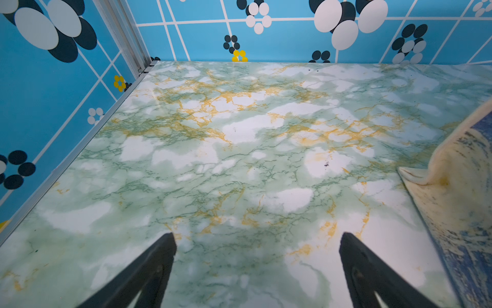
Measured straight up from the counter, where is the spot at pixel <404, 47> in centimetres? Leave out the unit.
1.6
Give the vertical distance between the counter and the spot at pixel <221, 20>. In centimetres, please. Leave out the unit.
6.2
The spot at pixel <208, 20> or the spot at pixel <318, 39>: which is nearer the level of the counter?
spot at pixel <318, 39>
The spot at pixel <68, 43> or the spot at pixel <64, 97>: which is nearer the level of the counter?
spot at pixel <64, 97>
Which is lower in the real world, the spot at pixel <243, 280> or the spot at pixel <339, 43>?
spot at pixel <243, 280>
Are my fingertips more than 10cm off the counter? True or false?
false
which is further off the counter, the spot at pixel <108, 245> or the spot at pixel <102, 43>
spot at pixel <102, 43>
